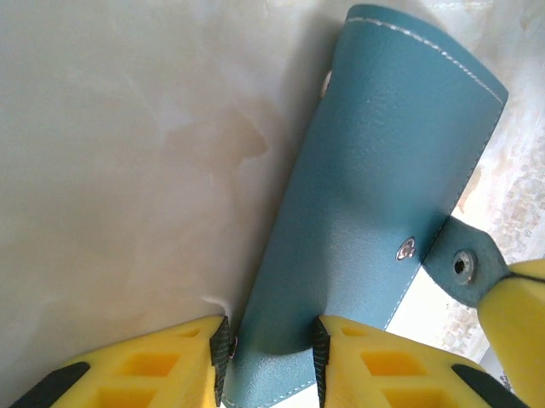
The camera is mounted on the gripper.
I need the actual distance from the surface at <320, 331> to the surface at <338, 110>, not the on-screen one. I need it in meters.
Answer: Close to 0.052 m.
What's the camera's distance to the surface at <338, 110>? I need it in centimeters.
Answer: About 6.9 cm from the camera.
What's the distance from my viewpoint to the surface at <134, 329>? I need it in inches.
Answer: I'd estimate 2.9 in.
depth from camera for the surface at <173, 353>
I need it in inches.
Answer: It's 2.7 in away.
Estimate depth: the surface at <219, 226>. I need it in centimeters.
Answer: That's 7.6 cm.
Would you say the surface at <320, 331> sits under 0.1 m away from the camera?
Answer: Yes.
